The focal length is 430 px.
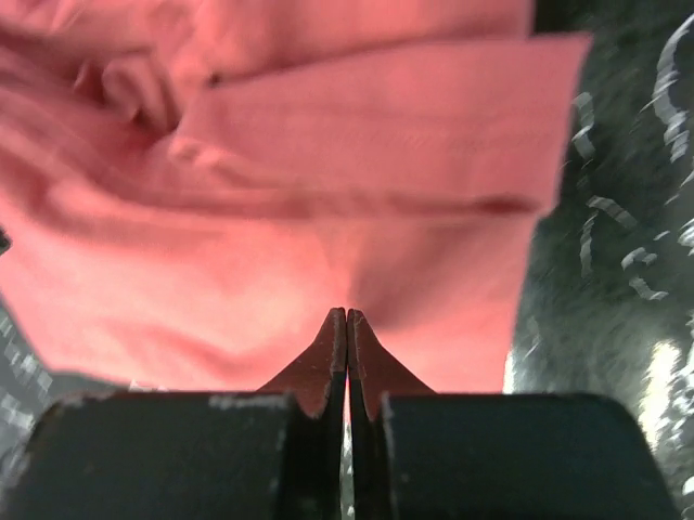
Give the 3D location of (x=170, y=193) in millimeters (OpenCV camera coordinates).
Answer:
(-57, -23, 133)

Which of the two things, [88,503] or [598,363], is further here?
[598,363]

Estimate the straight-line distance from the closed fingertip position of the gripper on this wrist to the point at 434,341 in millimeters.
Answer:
34

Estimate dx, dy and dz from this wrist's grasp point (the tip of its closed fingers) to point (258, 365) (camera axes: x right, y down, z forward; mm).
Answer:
(-40, 26, 41)

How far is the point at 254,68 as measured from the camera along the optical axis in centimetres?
12.5

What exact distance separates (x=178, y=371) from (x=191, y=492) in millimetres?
197

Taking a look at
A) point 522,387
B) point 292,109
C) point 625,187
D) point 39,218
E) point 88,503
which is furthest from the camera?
point 522,387

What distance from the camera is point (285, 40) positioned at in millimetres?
120

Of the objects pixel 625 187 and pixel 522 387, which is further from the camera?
pixel 522 387

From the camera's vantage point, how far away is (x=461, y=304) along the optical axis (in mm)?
144

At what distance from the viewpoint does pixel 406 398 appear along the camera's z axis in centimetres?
3.4

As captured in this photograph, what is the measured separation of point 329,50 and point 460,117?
44 mm

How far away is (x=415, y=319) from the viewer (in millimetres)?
150

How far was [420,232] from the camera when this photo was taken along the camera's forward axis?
131 millimetres

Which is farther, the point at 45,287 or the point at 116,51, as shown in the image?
the point at 45,287

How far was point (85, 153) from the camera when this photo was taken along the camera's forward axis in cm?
12.8

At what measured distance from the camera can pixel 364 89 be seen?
0.356 feet

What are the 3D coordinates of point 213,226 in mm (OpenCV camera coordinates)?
(-48, -13, 146)

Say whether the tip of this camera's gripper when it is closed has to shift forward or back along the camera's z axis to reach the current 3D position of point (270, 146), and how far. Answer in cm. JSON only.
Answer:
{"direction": "back", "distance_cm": 3.7}

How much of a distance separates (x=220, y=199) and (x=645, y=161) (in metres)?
0.133

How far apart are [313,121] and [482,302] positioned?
0.263 ft

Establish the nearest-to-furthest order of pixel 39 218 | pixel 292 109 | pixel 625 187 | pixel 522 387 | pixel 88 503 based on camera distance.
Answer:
pixel 88 503 → pixel 292 109 → pixel 625 187 → pixel 39 218 → pixel 522 387

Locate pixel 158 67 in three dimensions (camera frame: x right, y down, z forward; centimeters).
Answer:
(-6.3, -6.4, 13.7)

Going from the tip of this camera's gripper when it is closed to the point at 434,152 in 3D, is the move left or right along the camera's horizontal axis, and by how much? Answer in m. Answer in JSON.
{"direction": "right", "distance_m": 0.022}

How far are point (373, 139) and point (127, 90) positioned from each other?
91 mm

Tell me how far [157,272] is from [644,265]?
179 millimetres

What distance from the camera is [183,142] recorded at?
11.3cm
